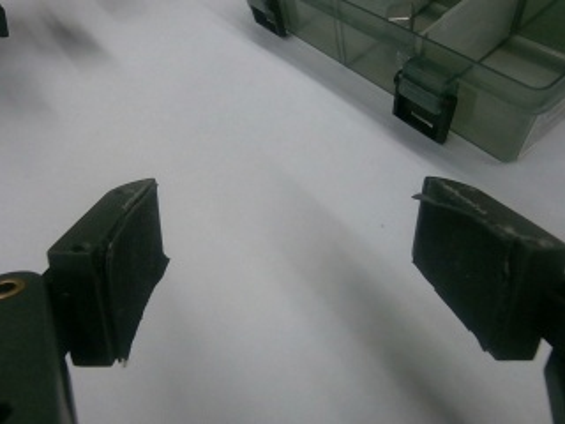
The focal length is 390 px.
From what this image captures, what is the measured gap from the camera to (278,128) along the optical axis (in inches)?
7.85

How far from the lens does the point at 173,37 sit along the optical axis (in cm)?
26.3

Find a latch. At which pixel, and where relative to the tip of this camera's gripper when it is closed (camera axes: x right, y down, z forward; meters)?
[424, 98], offset (0.054, -0.052, 0.044)

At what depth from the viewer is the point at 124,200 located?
0.085 meters

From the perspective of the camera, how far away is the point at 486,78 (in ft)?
0.447

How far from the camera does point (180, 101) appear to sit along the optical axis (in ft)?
0.748

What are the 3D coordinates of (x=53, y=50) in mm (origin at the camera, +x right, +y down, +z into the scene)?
(-183, -130, 295)

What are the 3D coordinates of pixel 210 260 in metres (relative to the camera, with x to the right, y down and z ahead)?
(-0.032, 0.022, 0.170)

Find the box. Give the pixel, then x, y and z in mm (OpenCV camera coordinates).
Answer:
(486, 80), at (71, -46, 137)

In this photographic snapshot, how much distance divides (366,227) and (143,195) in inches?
3.89

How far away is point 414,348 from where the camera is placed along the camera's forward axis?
0.439ft

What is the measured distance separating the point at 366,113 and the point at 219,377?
0.447 feet

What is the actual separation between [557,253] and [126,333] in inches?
3.26

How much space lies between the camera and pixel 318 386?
0.135 meters

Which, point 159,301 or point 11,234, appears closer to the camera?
point 159,301

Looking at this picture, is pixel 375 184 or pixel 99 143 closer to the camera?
pixel 375 184

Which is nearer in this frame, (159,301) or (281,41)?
(159,301)

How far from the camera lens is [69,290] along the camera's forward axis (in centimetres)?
6.8

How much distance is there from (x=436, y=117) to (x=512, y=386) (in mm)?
99
